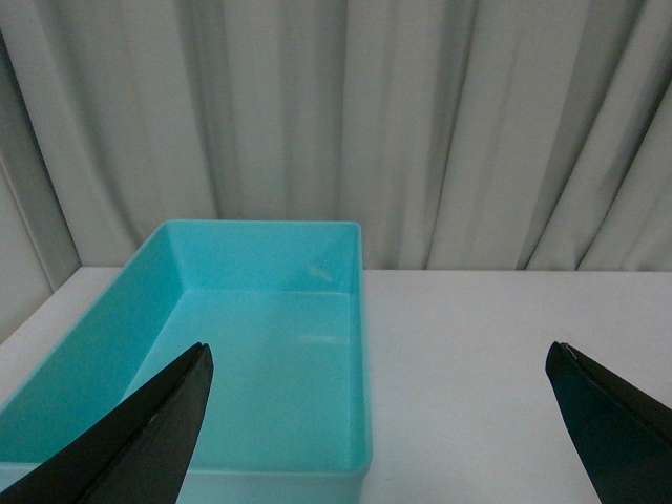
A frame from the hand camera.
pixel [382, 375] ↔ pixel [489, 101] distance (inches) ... 12.5
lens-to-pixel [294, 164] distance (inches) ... 20.4
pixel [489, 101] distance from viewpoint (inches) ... 18.1
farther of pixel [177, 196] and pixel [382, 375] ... pixel [177, 196]
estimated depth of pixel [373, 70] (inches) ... 17.7
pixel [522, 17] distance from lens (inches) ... 16.3
